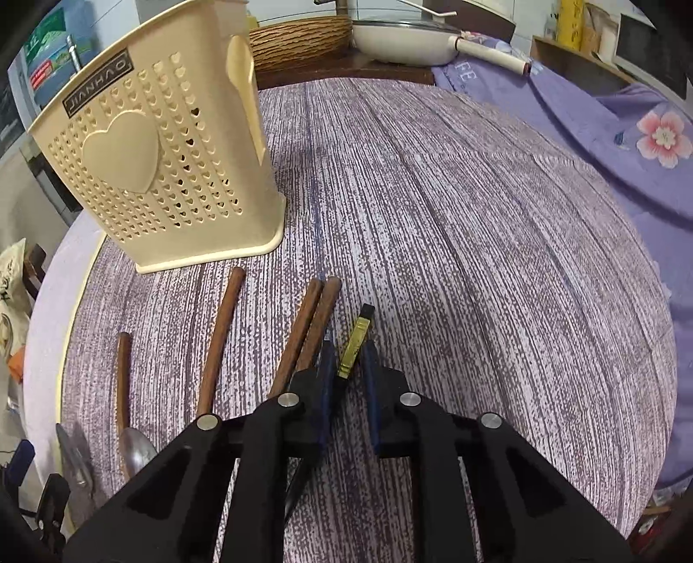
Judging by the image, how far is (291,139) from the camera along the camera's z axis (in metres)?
0.258

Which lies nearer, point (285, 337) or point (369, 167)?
point (285, 337)

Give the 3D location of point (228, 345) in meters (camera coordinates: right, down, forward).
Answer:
(-0.065, 0.037, 0.135)

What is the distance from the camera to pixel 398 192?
0.632 feet

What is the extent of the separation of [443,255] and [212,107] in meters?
0.149

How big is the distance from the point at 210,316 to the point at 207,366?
33mm

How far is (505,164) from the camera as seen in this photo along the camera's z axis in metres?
0.214

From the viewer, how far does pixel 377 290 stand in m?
0.148

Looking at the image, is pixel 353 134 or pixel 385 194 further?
pixel 353 134

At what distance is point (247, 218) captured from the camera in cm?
14.5

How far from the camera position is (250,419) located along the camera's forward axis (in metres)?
0.065

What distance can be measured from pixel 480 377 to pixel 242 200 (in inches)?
6.15

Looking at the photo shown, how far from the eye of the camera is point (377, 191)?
0.643 feet

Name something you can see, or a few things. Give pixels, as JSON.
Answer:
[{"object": "pan", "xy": [412, 39]}]

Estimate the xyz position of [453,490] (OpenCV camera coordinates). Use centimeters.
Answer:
(2.3, 4.6, 4.1)

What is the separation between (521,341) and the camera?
123 millimetres

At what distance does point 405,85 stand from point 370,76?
6.92 inches

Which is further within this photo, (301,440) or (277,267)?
(277,267)
